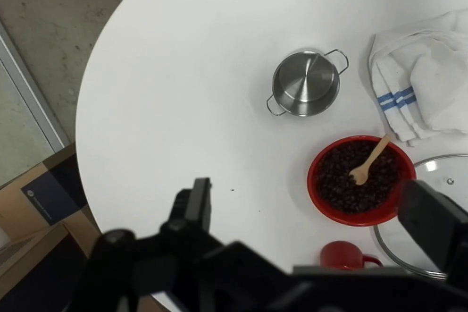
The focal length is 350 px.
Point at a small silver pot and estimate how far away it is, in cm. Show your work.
Pixel: (305, 76)
Edges: (272, 82), (339, 82)
Span in the image = 339 - 272 = 67 px
Real span ≈ 10.0 cm
Distance = focal length · real span / span in the image = 350 · 10.0 / 67 = 52.2 cm
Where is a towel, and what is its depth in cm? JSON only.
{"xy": [455, 63], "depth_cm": 46.0}
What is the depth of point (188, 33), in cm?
58.0
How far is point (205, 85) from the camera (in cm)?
61.0
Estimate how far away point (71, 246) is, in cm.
105.4
